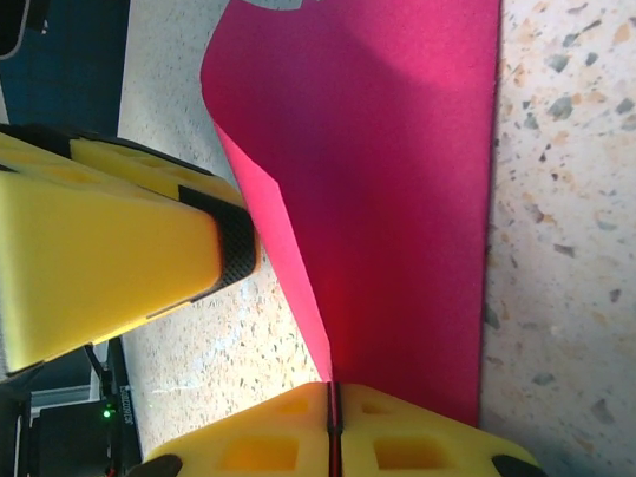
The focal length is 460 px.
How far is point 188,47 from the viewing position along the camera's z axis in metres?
0.27

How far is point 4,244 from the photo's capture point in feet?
0.25

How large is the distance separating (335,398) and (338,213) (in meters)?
0.04

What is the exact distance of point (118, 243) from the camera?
8.4cm

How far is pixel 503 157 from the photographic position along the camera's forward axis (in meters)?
0.08

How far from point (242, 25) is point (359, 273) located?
10.2 centimetres

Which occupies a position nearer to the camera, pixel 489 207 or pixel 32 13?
pixel 489 207

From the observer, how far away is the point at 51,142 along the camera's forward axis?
5.02 inches

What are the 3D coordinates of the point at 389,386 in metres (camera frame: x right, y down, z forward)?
(0.015, 0.030, 0.094)

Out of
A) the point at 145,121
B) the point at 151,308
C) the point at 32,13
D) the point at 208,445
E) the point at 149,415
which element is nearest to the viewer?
the point at 208,445

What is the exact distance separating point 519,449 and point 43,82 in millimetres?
617

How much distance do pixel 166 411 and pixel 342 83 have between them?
24.6cm

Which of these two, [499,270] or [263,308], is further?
[263,308]

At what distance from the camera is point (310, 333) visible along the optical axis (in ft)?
0.40

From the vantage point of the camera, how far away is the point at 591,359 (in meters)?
0.06

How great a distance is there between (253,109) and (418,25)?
0.06m

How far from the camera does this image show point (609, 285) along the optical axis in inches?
2.40

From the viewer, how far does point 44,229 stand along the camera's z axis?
7.8 centimetres

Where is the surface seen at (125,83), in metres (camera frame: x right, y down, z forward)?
(-0.209, -0.169, 0.503)

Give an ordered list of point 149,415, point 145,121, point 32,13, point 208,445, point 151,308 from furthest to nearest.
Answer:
1. point 145,121
2. point 149,415
3. point 32,13
4. point 151,308
5. point 208,445

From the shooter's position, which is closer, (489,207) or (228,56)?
(489,207)

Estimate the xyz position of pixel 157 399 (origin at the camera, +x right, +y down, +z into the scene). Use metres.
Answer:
(-0.107, 0.107, 0.310)

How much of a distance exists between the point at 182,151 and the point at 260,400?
163mm
